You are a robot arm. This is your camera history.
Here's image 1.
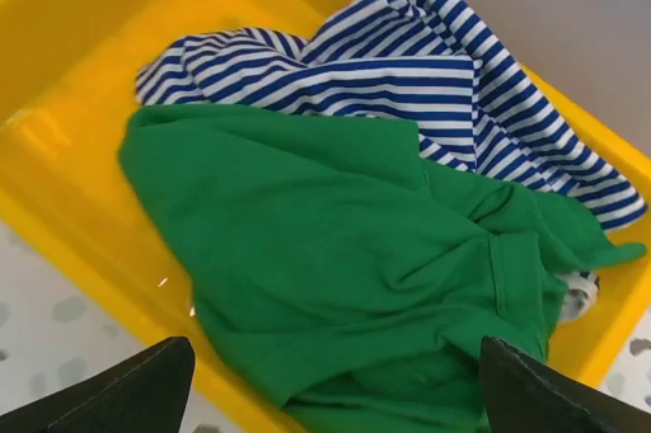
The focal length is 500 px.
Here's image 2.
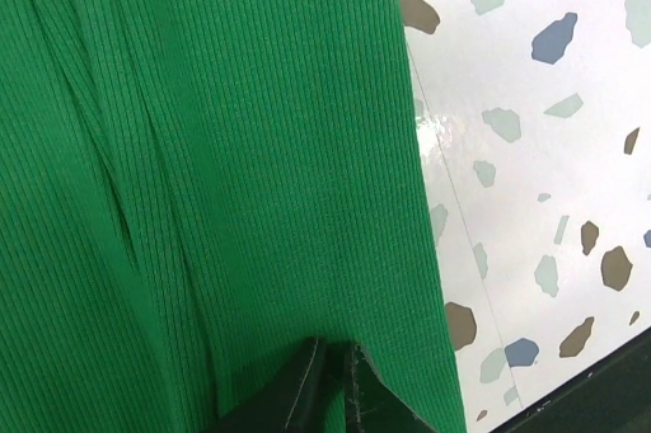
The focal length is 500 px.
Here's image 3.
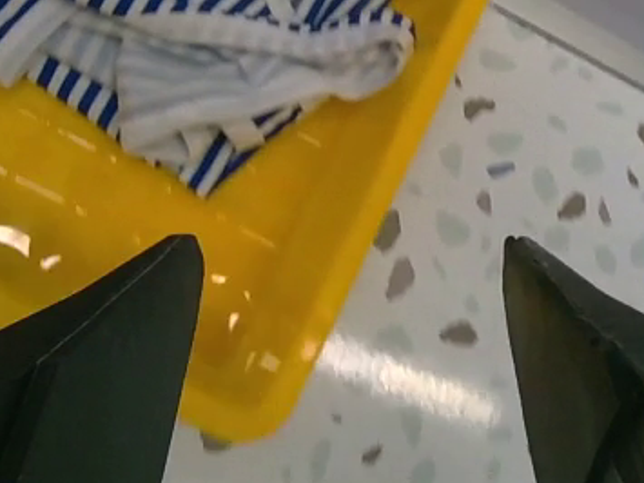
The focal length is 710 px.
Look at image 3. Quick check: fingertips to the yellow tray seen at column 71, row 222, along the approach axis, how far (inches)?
3.3
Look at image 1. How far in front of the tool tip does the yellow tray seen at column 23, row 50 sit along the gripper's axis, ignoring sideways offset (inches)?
8.0
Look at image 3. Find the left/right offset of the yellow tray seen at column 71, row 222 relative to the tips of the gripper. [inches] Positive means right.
-4.7
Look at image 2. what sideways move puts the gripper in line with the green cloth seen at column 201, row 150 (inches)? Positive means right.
-1.3
